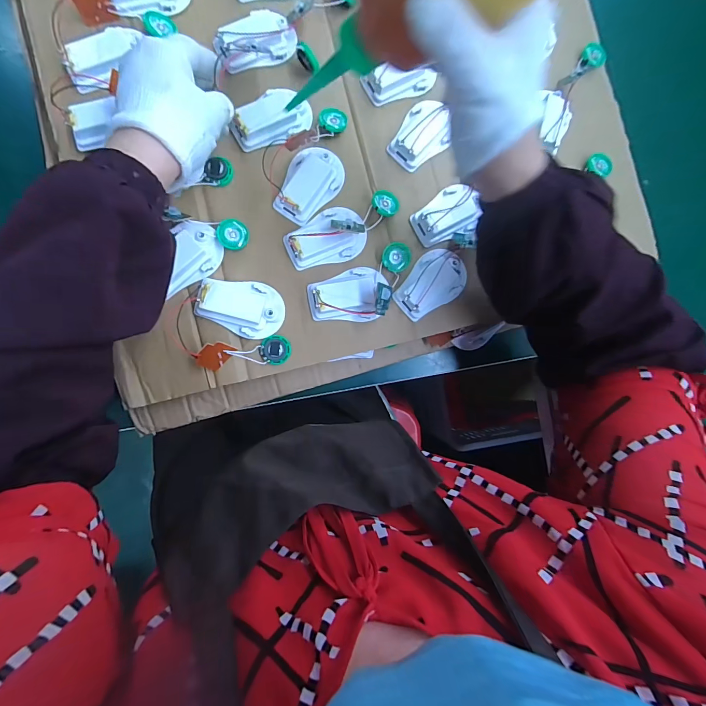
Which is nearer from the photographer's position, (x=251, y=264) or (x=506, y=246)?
(x=506, y=246)

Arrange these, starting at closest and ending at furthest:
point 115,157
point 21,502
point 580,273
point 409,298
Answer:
point 21,502, point 115,157, point 580,273, point 409,298

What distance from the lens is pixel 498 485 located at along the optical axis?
0.814ft

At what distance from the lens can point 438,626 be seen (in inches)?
7.15

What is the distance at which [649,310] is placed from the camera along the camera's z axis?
25.6cm

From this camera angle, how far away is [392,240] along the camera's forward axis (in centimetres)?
36.3

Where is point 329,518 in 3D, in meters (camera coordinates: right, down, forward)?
(-0.017, 0.117, 0.251)

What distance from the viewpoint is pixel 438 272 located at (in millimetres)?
347

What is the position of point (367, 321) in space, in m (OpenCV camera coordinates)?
(0.014, -0.032, 0.353)

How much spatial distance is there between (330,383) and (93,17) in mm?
406

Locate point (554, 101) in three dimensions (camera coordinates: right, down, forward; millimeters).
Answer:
(218, -272, 383)

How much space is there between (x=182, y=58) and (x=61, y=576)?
1.077ft

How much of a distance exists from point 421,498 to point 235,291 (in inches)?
9.39

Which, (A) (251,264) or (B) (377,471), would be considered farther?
(A) (251,264)

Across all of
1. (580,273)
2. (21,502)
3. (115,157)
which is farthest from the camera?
(580,273)

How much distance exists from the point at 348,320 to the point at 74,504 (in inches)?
9.69

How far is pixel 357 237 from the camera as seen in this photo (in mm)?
352

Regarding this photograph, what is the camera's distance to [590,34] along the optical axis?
1.327 feet

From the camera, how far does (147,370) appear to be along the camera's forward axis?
1.074ft

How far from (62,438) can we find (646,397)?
38.6cm

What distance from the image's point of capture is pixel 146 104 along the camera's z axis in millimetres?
232

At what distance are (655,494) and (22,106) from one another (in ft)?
2.163

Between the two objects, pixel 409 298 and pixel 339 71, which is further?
pixel 409 298
